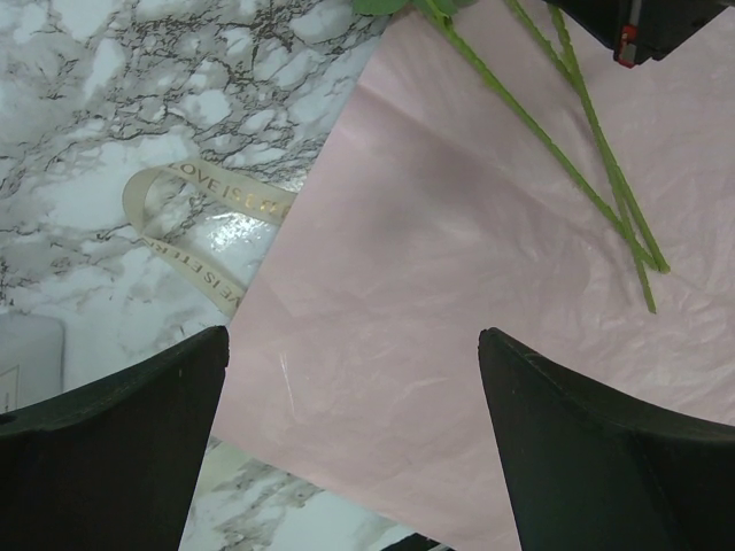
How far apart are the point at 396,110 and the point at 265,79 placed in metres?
0.088

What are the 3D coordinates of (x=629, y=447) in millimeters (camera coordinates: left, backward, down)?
(-37, -64, 24)

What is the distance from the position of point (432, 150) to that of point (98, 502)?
272 mm

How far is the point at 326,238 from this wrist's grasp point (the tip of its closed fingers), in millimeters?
159

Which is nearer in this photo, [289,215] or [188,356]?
[188,356]

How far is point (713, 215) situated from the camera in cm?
32.0

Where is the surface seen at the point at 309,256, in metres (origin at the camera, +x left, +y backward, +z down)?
(0.041, -0.301, -0.016)

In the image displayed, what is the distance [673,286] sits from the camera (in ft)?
1.082

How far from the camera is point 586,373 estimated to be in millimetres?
341

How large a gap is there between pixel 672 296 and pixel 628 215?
0.073 meters

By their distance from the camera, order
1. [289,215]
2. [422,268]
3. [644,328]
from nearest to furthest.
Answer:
[289,215] < [422,268] < [644,328]

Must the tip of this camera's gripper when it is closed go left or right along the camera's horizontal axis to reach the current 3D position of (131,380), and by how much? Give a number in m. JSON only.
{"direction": "left", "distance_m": 0.046}

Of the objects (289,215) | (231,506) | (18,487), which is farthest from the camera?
(231,506)

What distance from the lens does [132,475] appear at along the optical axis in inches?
3.59

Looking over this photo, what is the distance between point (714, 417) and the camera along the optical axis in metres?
0.352

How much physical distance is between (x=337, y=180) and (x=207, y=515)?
28.6 cm

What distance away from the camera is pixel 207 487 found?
354 millimetres

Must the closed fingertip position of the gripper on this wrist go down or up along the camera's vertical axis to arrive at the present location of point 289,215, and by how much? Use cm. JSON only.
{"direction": "up", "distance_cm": 6.1}

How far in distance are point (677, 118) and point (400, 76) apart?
193 millimetres

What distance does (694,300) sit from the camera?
0.333 m

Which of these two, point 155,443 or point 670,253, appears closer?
point 155,443

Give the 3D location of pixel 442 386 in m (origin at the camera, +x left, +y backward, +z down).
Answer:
(-0.054, -0.335, 0.078)

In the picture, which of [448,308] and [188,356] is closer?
[188,356]

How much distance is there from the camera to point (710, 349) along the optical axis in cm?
34.1

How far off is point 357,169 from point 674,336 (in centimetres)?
26.9

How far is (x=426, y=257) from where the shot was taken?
1.029ft

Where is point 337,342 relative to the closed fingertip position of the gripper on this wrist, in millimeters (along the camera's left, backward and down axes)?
(17, -173, 25)
